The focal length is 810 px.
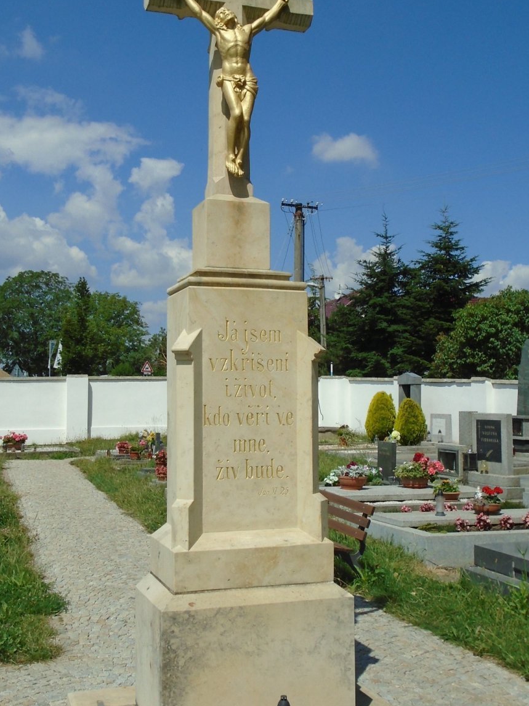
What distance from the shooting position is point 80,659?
575 cm

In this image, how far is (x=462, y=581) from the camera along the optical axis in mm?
7416

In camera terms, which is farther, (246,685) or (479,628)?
(479,628)

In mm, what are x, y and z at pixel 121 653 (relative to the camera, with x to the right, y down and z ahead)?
(-1051, 2198, 5914)

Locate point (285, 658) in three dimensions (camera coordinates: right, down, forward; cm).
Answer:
(11, 156, 415)

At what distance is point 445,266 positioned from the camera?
128 ft

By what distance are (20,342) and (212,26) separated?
2612 inches

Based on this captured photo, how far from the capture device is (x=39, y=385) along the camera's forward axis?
2535 centimetres

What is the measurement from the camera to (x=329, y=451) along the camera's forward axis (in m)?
22.5

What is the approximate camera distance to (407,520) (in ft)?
31.7

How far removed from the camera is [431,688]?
517 cm

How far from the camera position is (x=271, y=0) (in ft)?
16.0

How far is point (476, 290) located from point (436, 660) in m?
34.7

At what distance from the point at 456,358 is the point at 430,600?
2452 cm

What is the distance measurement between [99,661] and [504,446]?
9.63 metres

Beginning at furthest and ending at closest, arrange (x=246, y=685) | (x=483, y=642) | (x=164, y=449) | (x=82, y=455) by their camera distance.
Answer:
(x=82, y=455) → (x=164, y=449) → (x=483, y=642) → (x=246, y=685)

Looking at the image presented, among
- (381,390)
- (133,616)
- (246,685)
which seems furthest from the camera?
(381,390)

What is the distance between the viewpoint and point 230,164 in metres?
4.67

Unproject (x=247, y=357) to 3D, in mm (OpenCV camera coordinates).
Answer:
(-95, 22, 4425)

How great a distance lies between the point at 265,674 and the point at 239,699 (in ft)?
0.57

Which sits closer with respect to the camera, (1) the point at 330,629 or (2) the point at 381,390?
(1) the point at 330,629

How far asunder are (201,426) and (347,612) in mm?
1253

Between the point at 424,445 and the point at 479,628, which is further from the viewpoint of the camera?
the point at 424,445
